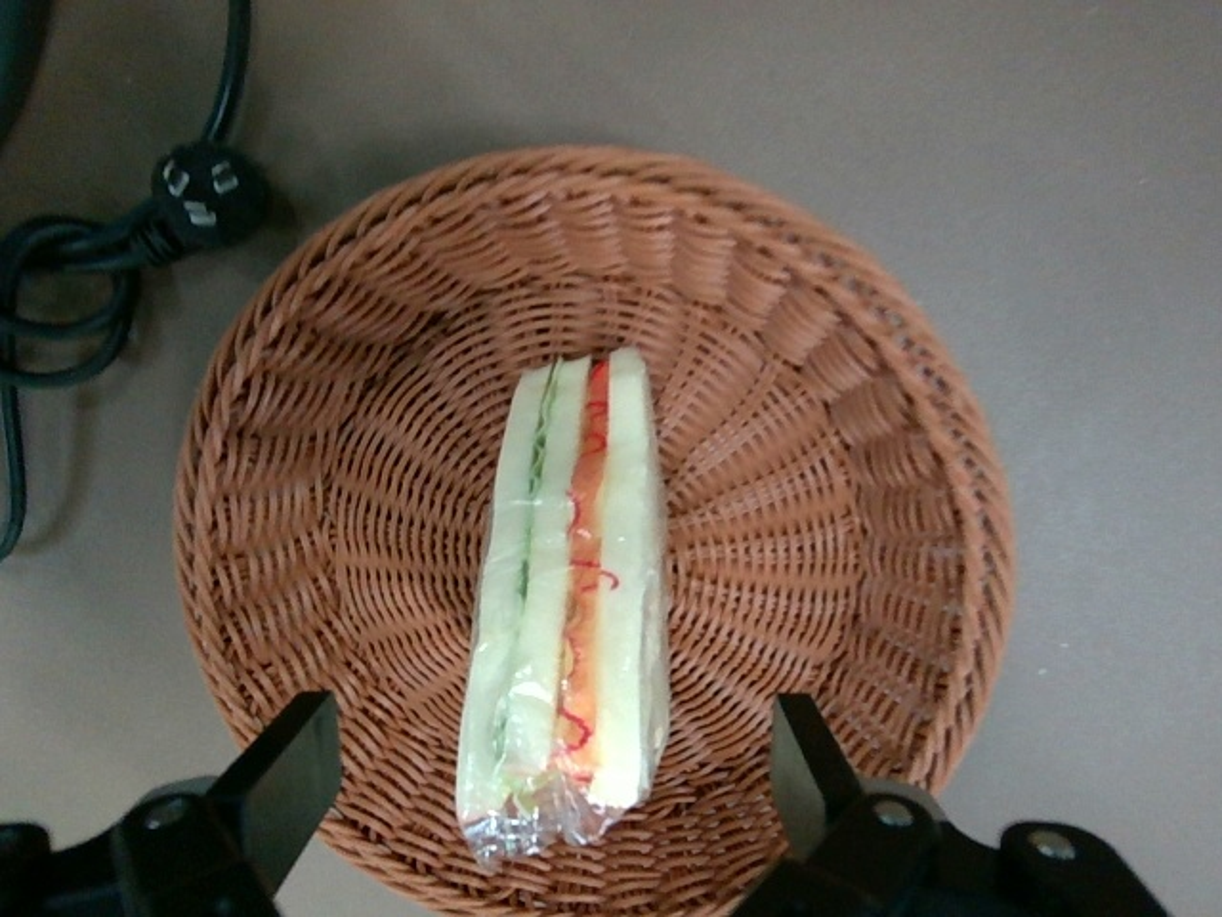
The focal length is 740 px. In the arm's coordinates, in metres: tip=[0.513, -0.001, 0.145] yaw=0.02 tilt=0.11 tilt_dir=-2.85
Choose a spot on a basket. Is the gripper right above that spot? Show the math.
Basket: pixel (837, 507)
Where the gripper would land: (590, 622)
Gap right in the image ~ 0.083 m
Gap up in the image ~ 0.012 m
Image right, in the arm's axes = (cos(yaw), sin(yaw)) = (cos(0.02), sin(0.02)) = (1.000, 0.020)
Image up, in the arm's axes = (-sin(yaw), cos(yaw)) = (-0.020, 1.000)
Move = gap right * image right + gap up * image up = 0.083 * (1.000, 0.020) + 0.012 * (-0.020, 1.000) = (0.083, 0.014) m
New position = tip + move = (0.513, -0.001) + (0.083, 0.014) = (0.596, 0.013) m
Distance to move = sqrt(0.083**2 + 0.014**2) = 0.084 m
Lined up (within 0.02 m)? 0.084 >= 0.02, so no
